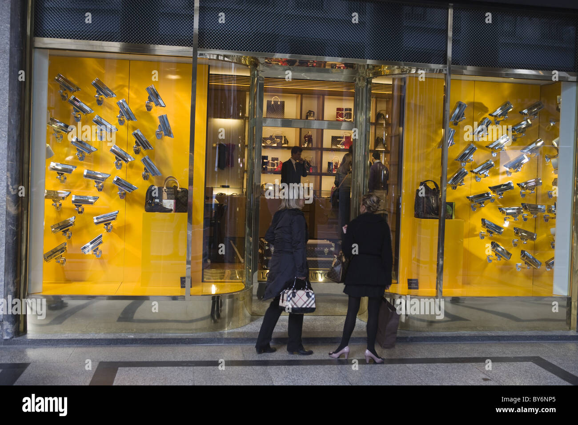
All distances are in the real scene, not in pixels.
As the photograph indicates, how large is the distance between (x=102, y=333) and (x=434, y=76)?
4.22 m

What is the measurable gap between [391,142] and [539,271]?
2.19 metres

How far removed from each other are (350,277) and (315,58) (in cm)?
227

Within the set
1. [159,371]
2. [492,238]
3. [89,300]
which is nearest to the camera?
[159,371]

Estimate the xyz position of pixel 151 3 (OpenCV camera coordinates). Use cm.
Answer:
(-130, -198, 533)

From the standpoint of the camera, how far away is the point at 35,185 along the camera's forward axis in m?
5.30

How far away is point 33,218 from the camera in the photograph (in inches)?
209

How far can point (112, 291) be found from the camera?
17.9ft

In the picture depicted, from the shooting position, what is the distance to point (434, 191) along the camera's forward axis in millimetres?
6039

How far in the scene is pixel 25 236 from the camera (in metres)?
5.21

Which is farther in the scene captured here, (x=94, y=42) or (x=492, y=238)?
(x=492, y=238)

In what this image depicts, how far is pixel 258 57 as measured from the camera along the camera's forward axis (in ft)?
18.3

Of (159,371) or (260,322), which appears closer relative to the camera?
(159,371)

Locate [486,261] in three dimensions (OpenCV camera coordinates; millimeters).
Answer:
(2201, 547, 6262)

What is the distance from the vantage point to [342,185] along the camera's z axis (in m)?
6.45

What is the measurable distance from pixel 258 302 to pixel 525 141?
3.45 meters

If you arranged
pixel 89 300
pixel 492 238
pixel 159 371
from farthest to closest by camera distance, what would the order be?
pixel 492 238 → pixel 89 300 → pixel 159 371

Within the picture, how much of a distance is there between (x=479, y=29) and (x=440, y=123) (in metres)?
1.04

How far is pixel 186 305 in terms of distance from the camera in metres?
5.46

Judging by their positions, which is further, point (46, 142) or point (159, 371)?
point (46, 142)

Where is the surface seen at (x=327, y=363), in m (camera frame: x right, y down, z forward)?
(0.33, 1.29, 4.80)

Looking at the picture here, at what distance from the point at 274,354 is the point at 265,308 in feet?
3.93

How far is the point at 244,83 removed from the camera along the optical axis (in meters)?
5.78
